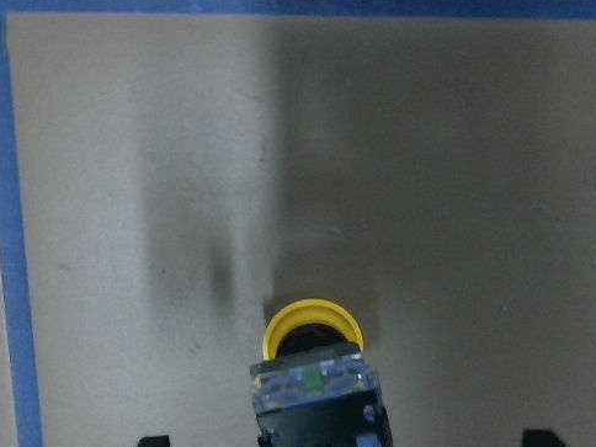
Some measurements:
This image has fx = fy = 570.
How far is pixel (165, 363) located from pixel (54, 403) (metres)? No need to be exact.
0.05 meters
Find the depth of pixel (17, 104). [metres] No need to be exact.
0.20 meters
Where along the depth axis is pixel (474, 371), counting from the camera (metres)? No need to be exact.
0.22 meters
Depth reading at pixel (287, 185) (metres)? No need to be exact.
0.21 meters
Pixel (253, 365) is how far from the camera (metres)? No need to be exact.
0.22 meters
the depth at pixel (165, 363) (metres)? No need to be exact.
0.22 meters
How far is pixel (394, 276) from me, looking through this camera (metres)? No need to be exact.
0.21 meters
